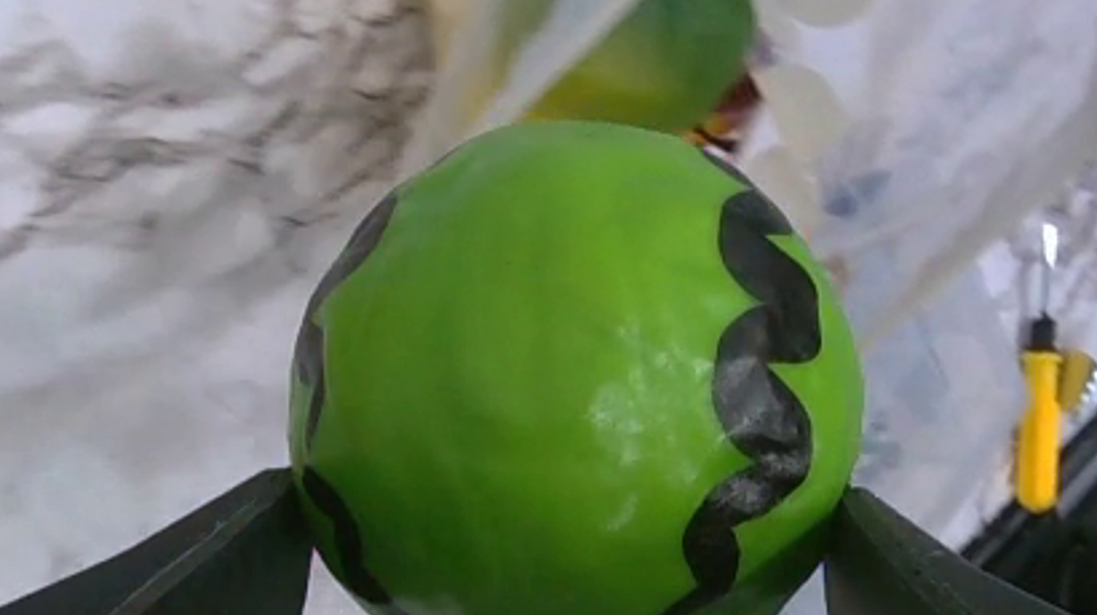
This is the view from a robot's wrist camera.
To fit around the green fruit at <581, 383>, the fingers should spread 7 centimetres.
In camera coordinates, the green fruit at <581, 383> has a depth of 11 centimetres.
